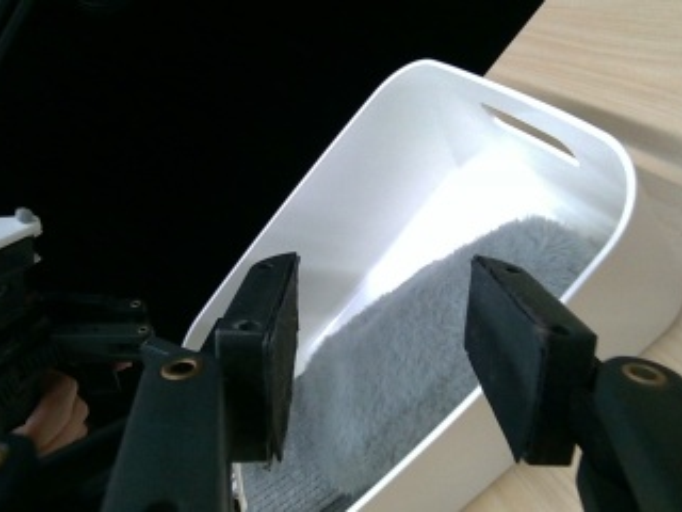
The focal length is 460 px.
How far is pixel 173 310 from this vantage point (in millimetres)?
1056

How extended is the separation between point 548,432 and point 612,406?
0.049 feet

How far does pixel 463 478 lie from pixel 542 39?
0.319m

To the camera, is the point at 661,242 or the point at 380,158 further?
the point at 380,158

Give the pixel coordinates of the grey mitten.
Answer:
[442, 329]

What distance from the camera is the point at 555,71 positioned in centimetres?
32.9

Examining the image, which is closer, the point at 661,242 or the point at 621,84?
the point at 661,242

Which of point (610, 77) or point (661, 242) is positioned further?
point (610, 77)

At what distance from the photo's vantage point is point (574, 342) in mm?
69

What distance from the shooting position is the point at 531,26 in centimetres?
36.6

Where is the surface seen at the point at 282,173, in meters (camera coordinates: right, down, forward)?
(-0.123, -0.172, 0.974)

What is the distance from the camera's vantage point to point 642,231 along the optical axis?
0.155m

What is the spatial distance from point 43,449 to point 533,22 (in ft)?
1.449

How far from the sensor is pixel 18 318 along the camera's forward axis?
232 millimetres

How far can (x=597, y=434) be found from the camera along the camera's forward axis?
0.214 feet

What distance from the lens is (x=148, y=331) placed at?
0.241m

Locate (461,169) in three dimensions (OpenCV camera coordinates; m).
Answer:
(0.088, -0.063, 0.338)

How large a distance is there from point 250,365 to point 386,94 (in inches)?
10.20
